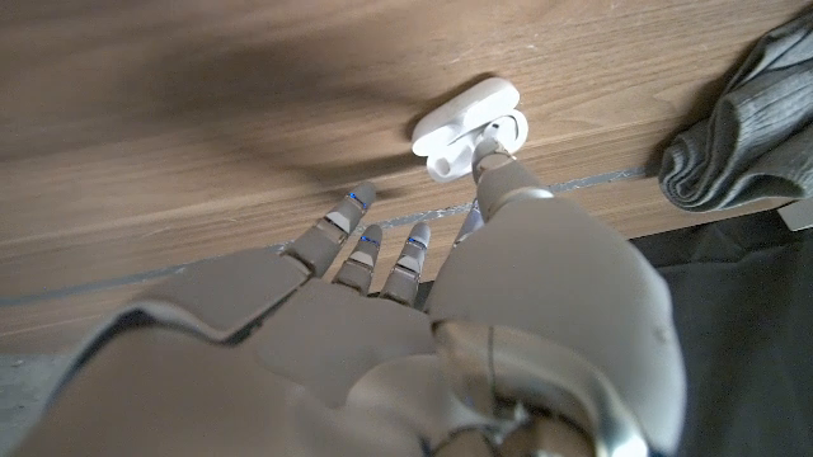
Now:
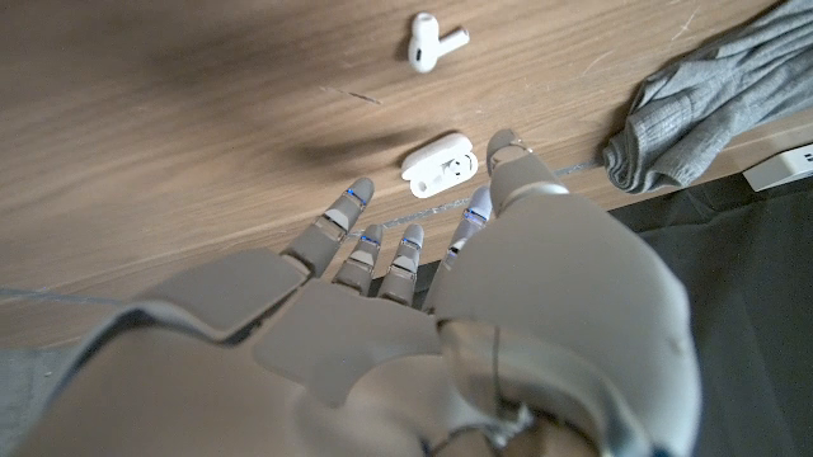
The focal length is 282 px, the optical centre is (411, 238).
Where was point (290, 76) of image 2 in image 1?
out of view
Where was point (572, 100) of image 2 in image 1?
[659, 56]
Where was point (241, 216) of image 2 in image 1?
[165, 181]
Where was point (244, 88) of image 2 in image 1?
out of view
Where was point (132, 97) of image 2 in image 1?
out of view
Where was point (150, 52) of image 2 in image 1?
out of view
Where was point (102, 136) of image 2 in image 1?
out of view
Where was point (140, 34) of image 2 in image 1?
out of view
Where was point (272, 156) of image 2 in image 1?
[196, 72]
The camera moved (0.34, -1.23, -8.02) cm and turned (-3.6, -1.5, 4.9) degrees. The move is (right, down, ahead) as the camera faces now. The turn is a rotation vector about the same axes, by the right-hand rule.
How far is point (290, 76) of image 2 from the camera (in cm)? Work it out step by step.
Same point in image 1: out of view, so can't triangulate
Estimated depth: about 15.0 cm
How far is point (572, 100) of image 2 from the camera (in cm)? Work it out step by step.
Same point in image 1: (659, 56)
Lens distortion: small, but non-square pixels can throw off triangulation
Estimated depth: about 22.6 cm
